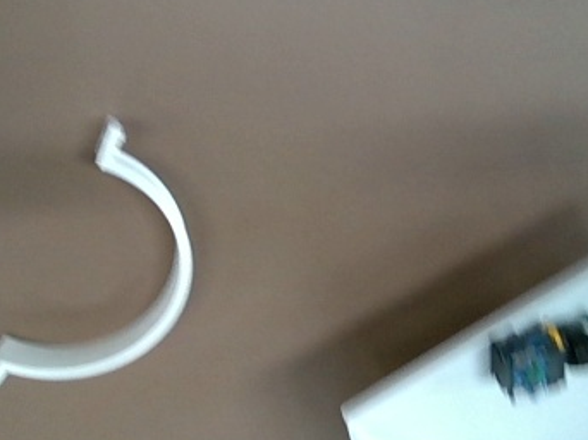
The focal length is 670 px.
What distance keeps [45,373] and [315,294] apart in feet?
0.64

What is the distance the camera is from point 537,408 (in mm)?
516

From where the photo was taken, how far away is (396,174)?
470mm

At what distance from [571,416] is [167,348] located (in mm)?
315

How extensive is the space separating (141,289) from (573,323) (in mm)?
304

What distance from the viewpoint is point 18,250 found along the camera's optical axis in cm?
41.3

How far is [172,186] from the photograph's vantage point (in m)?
0.43

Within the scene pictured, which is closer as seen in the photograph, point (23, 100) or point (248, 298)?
point (23, 100)

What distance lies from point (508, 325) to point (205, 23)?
285 mm

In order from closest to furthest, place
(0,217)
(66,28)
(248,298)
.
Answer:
(66,28) → (0,217) → (248,298)

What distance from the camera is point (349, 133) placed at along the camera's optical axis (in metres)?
0.45

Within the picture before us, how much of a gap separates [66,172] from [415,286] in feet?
0.88

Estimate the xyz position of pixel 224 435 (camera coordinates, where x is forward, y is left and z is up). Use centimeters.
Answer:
(52.1, 5.5, -17.0)

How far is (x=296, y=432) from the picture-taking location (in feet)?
1.77

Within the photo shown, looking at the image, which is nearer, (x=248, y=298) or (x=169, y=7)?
(x=169, y=7)

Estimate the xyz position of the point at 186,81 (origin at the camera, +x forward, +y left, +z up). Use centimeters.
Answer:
(40.2, 6.6, 8.4)

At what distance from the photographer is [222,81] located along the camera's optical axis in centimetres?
40.9

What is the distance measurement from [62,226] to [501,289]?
1.112 ft

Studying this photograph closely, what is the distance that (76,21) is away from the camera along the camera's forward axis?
37.0 centimetres

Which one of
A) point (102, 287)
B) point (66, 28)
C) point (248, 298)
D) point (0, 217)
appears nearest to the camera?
point (66, 28)

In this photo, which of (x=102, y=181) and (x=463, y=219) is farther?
(x=463, y=219)

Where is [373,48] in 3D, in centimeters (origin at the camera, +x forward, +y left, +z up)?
(42.8, -5.0, 10.9)

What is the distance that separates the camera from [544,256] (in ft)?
1.77
